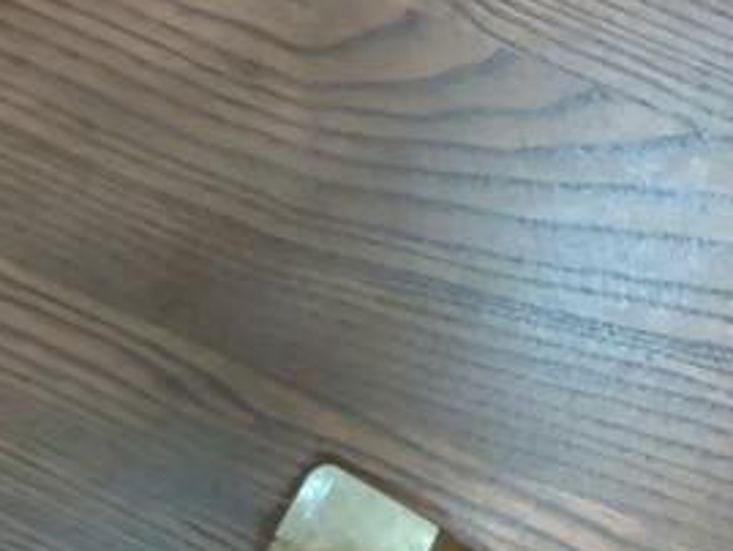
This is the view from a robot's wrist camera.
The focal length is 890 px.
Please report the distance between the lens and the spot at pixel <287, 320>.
0.275 metres
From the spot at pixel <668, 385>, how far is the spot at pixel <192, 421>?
0.149 metres
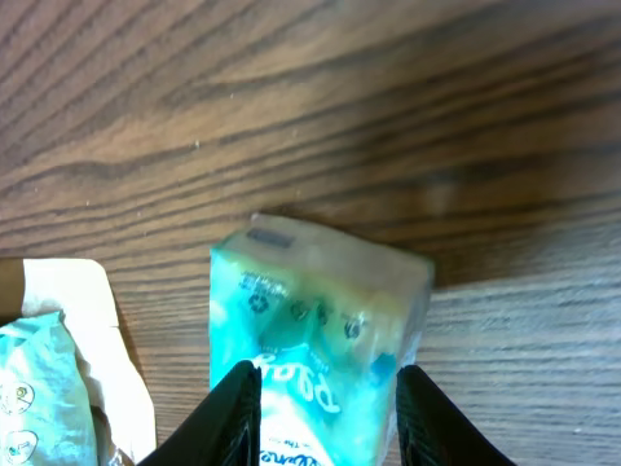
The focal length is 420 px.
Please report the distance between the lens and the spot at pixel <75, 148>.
0.145 metres
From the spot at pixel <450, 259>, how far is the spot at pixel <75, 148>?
0.126 metres
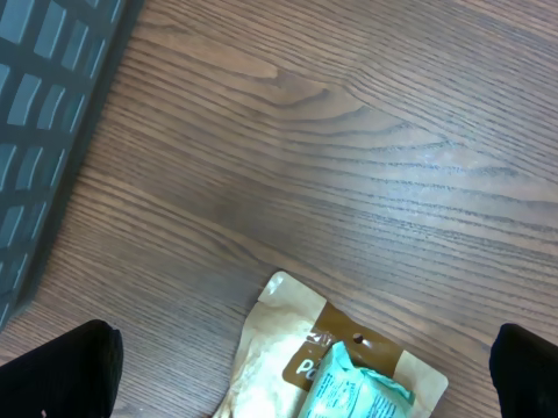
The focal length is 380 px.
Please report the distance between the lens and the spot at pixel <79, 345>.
0.087 metres
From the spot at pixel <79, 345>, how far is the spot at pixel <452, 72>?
0.271 metres
